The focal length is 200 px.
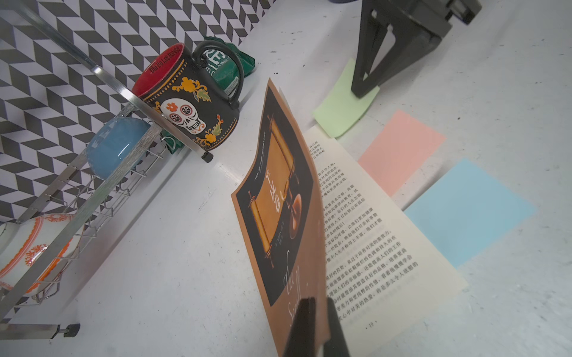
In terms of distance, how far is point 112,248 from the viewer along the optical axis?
362mm

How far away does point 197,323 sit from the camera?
22.5 cm

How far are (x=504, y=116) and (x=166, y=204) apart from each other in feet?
1.46

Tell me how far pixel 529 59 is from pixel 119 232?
0.61 meters

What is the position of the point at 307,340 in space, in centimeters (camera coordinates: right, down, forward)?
(0.4, 4.8, 6.6)

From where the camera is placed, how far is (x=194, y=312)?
0.760 feet

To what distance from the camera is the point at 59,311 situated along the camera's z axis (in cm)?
35.5

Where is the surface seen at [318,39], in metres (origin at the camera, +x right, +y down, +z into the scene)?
(0.038, -0.239, 0.349)

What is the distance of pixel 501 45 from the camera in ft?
0.65

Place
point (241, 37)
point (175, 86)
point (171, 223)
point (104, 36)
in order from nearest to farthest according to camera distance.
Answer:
1. point (175, 86)
2. point (171, 223)
3. point (104, 36)
4. point (241, 37)

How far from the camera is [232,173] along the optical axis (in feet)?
0.99

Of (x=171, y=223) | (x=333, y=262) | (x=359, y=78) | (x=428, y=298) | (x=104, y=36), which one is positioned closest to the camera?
(x=428, y=298)

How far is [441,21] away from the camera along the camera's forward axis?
16.5 cm

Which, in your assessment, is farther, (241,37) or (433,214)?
(241,37)

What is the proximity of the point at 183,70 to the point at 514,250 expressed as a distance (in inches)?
14.89

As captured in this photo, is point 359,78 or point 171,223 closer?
point 359,78

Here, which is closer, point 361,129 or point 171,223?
point 361,129

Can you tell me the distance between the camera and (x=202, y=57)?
28.8 cm

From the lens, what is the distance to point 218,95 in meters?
0.32

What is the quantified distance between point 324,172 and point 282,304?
0.13 metres

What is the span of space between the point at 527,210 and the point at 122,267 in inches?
19.53

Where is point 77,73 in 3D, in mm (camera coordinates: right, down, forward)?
(-403, -194, 369)

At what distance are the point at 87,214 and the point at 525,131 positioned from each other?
48.2 centimetres
